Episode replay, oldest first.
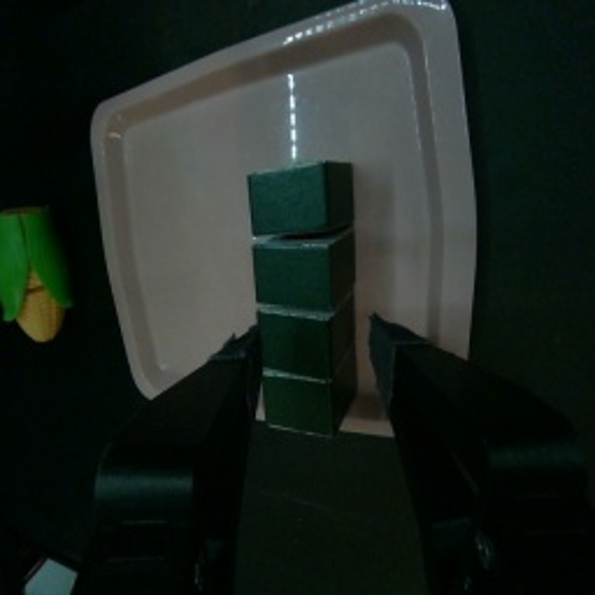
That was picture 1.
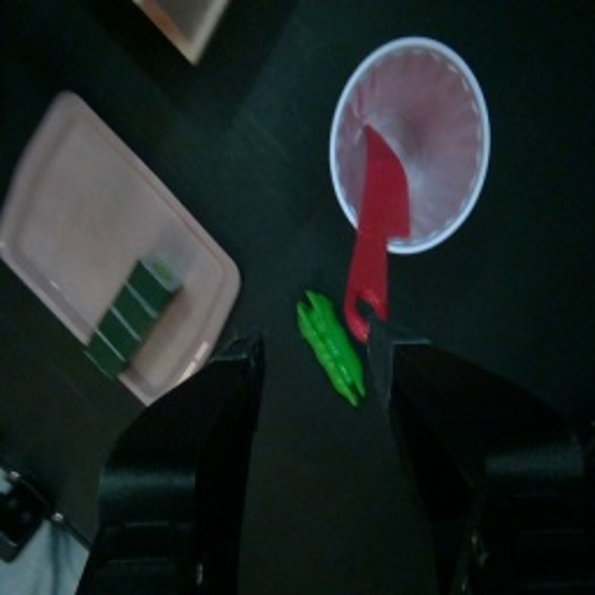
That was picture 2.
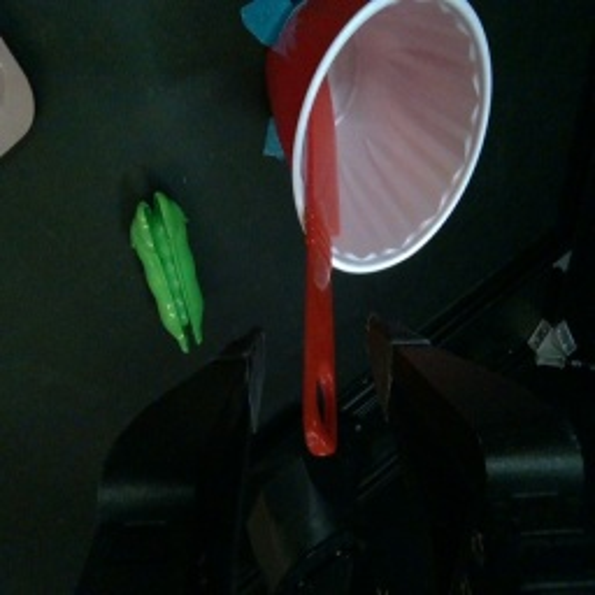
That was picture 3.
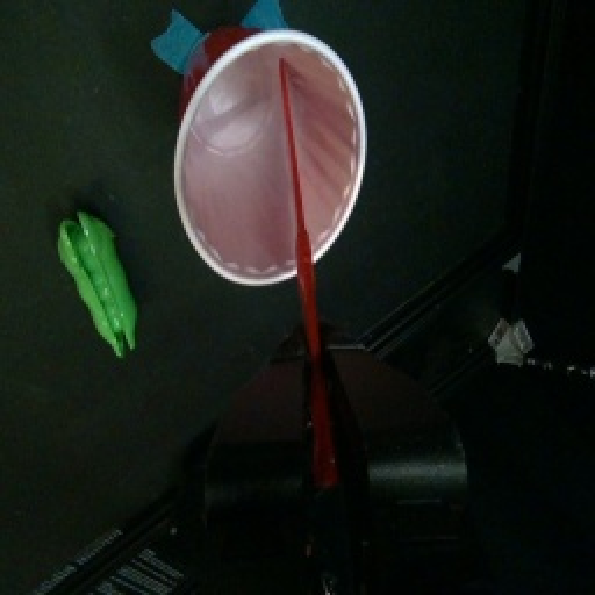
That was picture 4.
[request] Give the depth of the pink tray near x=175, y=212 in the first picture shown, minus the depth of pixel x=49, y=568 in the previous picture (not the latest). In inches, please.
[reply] -4.3 in.
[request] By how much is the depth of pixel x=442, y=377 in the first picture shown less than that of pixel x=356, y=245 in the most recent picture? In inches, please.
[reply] 11.2 in.
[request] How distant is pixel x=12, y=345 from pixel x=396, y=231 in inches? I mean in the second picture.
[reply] Around 16.4 in.
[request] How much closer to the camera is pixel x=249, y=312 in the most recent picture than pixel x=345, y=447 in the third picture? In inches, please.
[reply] 3.6 in.
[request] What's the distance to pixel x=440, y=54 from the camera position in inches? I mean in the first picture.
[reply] Around 6.2 in.
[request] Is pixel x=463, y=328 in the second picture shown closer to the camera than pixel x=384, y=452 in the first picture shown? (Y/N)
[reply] N.
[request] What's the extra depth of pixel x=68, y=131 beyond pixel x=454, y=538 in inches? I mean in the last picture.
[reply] Around 6.5 in.
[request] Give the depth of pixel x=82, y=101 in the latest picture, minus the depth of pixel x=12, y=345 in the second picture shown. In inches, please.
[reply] -6.6 in.
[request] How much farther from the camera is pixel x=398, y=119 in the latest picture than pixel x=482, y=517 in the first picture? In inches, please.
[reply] 10.1 in.
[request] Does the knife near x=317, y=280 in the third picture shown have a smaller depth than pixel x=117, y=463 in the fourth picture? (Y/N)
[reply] Y.
